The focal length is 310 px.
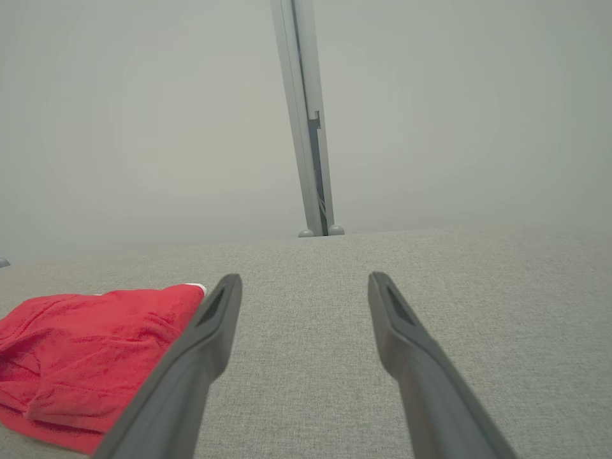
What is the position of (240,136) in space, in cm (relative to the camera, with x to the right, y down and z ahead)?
(-14.2, -20.0, 69.4)

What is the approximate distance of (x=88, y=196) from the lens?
79.6cm

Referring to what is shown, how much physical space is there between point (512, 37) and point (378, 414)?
66.2cm

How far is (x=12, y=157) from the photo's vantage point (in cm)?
76.7

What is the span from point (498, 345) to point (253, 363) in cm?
19.8

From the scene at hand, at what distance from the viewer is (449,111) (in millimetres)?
633

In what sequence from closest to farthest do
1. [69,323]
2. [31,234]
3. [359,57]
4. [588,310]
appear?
[69,323], [588,310], [359,57], [31,234]

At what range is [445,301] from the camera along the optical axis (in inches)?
11.67

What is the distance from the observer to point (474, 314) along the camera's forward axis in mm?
277

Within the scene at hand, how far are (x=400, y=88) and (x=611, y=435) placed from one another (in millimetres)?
600

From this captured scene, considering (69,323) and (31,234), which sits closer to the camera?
(69,323)

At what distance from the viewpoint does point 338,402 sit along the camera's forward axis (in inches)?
8.45

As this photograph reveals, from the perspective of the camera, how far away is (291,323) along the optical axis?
11.48 inches

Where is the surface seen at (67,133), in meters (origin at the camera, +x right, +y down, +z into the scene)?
(-0.555, -0.223, 0.727)

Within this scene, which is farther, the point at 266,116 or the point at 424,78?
the point at 266,116

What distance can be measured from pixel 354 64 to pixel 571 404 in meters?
0.607

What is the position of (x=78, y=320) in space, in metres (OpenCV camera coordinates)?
(-0.193, 0.077, 0.254)

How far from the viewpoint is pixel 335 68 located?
0.626m

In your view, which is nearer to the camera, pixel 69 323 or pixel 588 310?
pixel 69 323

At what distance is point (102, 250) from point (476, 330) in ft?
3.080

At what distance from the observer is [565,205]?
26.89 inches

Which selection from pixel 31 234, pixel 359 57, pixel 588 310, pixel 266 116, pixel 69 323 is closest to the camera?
pixel 69 323
